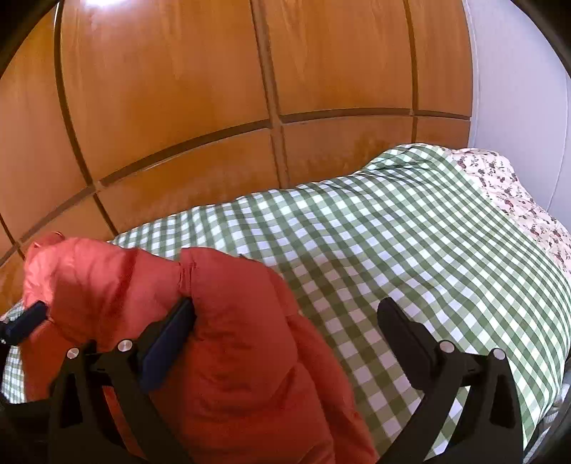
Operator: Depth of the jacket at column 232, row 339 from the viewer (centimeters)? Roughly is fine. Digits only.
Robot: 9
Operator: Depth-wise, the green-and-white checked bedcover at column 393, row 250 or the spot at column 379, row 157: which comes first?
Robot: green-and-white checked bedcover at column 393, row 250
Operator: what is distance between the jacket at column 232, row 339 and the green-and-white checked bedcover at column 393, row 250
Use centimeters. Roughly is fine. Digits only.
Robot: 26
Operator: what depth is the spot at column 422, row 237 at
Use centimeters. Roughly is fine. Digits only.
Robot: 29
